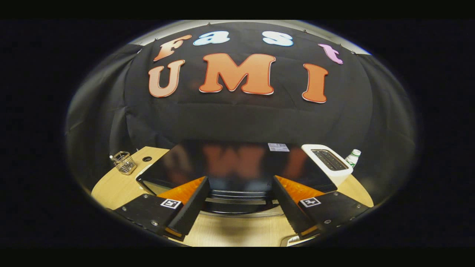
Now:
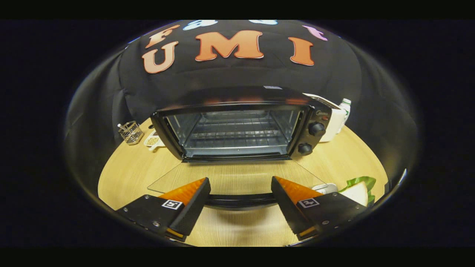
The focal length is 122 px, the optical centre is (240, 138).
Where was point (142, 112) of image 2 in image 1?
[141, 136]
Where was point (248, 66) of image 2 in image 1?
[255, 106]
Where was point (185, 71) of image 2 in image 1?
[188, 102]
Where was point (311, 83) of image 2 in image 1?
[319, 125]
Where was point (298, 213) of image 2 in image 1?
on the gripper
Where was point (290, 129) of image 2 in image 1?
hidden
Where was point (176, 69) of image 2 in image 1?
[179, 97]
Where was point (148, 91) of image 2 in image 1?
[149, 115]
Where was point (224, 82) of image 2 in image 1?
[227, 121]
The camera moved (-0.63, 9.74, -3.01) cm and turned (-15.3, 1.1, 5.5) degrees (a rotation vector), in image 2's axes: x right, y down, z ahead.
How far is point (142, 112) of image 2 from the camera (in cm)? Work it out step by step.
In image 1: (141, 136)
Lens distortion: too large to triangulate
Estimated depth ≈ 71.7 cm
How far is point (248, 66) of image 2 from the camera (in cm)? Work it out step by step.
In image 1: (255, 106)
Lens distortion: too large to triangulate
Estimated depth ≈ 51.6 cm
